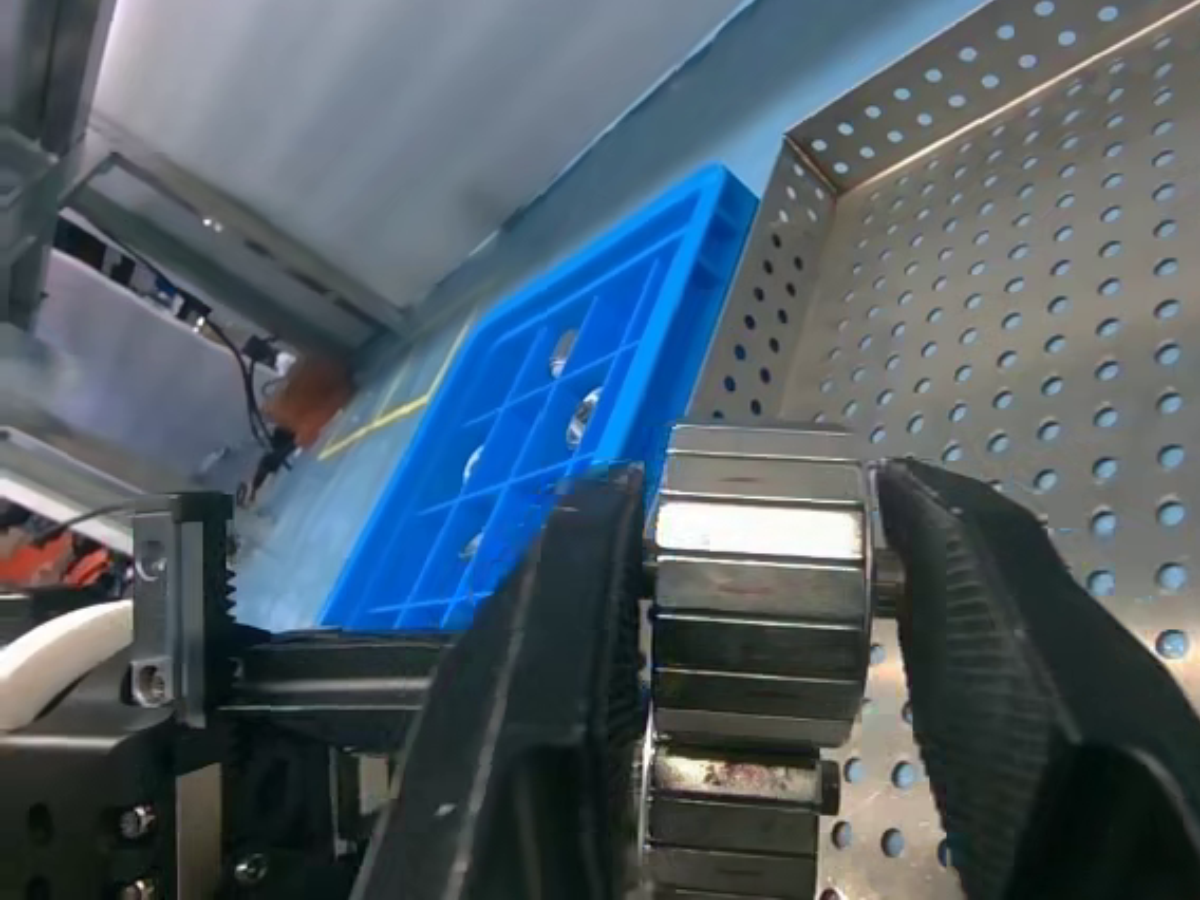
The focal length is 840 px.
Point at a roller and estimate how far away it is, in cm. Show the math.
Position in the image: (757, 592)
Edge pixels: (654, 660), (867, 664)
Apparent span = sqrt((867 - 654)^2 + (664 - 660)^2) = 213 px
Actual span ≈ 2.2 cm
Distance from the camera = focal length * actual span / apparent span = 840 * 2.2 / 213 = 8.7 cm
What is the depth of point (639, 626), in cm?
8.5
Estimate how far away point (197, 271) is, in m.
1.132
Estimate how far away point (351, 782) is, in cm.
13.5
